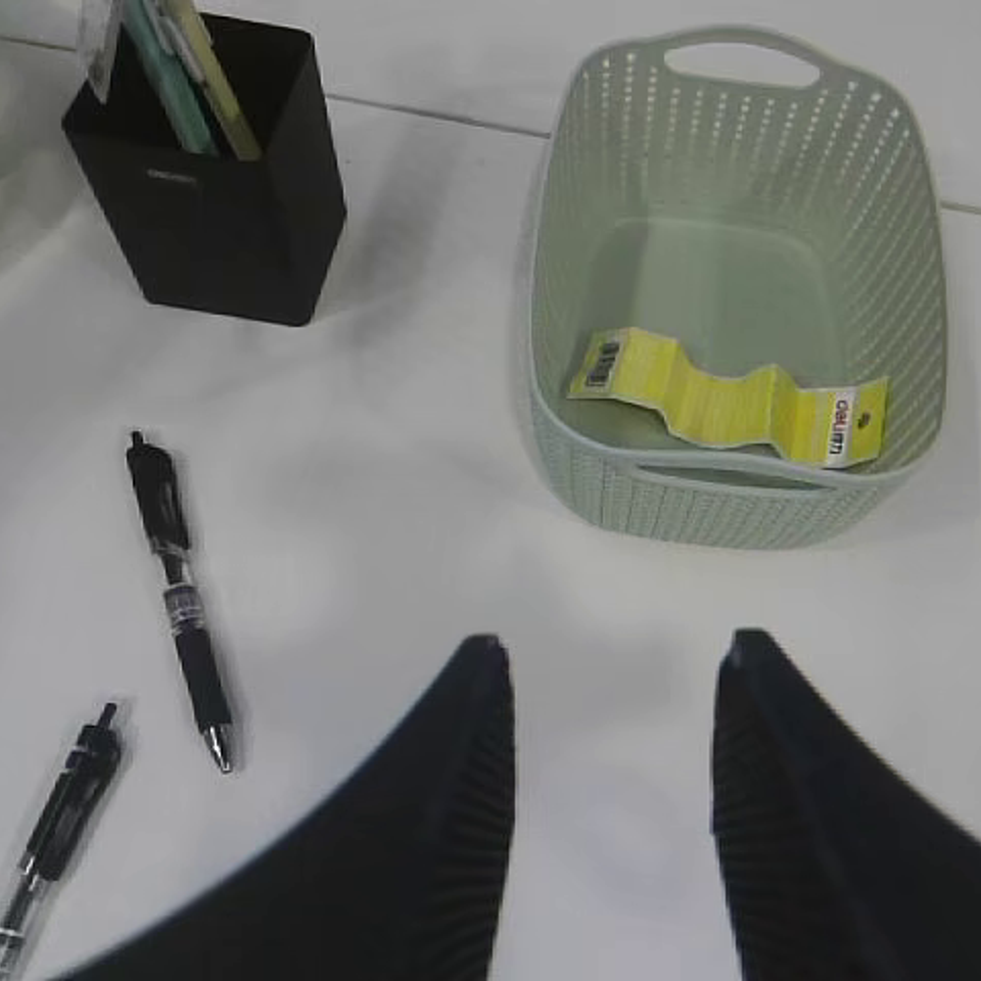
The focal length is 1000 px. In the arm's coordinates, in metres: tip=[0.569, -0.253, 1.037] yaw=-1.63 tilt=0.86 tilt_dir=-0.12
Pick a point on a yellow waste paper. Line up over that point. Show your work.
Yellow waste paper: pixel (822, 428)
Spot straight below the gripper: (547, 828)
Offset right in the picture ≈ 0.117 m
Offset up in the picture ≈ 0.160 m
Picture right, in the arm's axes = (cos(yaw), sin(yaw)) = (cos(-1.63), sin(-1.63)) = (-0.059, -0.998)
Picture up, in the arm's axes = (-sin(yaw), cos(yaw)) = (0.998, -0.059)
Move = offset right · picture right + offset up · picture up = 0.117 · (-0.059, -0.998) + 0.160 · (0.998, -0.059) = (0.153, -0.126) m
New position = tip + move = (0.569, -0.253) + (0.153, -0.126) = (0.722, -0.379) m
Distance to move = √(0.153² + (-0.126)²) = 0.198 m
Lined up before moving (within 0.02 m)? 0.198 ≥ 0.02, so no
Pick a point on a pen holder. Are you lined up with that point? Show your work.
Pen holder: pixel (231, 236)
Spot straight below the gripper: (547, 828)
Offset right in the picture ≈ -0.129 m
Offset up in the picture ≈ 0.221 m
Picture right, in the arm's axes = (cos(yaw), sin(yaw)) = (cos(-1.63), sin(-1.63)) = (-0.059, -0.998)
Picture up, in the arm's axes = (-sin(yaw), cos(yaw)) = (0.998, -0.059)
Move = offset right · picture right + offset up · picture up = -0.129 · (-0.059, -0.998) + 0.221 · (0.998, -0.059) = (0.228, 0.116) m
New position = tip + move = (0.569, -0.253) + (0.228, 0.116) = (0.797, -0.137) m
Distance to move = √(0.228² + 0.116²) = 0.256 m
Lined up (within 0.02 m)? 0.256 ≥ 0.02, so no
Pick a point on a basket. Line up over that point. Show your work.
Basket: pixel (753, 223)
Spot straight below the gripper: (547, 828)
Offset right in the picture ≈ 0.099 m
Offset up in the picture ≈ 0.282 m
Picture right, in the arm's axes = (cos(yaw), sin(yaw)) = (cos(-1.63), sin(-1.63)) = (-0.059, -0.998)
Picture up, in the arm's axes = (-sin(yaw), cos(yaw)) = (0.998, -0.059)
Move = offset right · picture right + offset up · picture up = 0.099 · (-0.059, -0.998) + 0.282 · (0.998, -0.059) = (0.276, -0.115) m
New position = tip + move = (0.569, -0.253) + (0.276, -0.115) = (0.845, -0.368) m
Distance to move = √(0.276² + (-0.115)²) = 0.299 m
Lined up before moving (within 0.02 m)? 0.299 ≥ 0.02, so no
